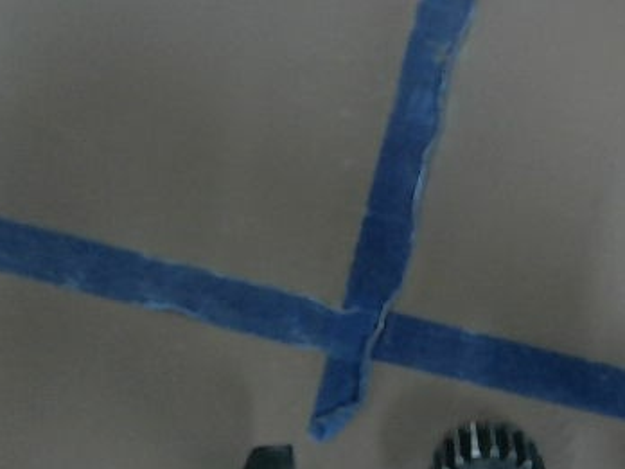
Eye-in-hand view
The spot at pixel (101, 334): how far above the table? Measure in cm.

0.0 cm.

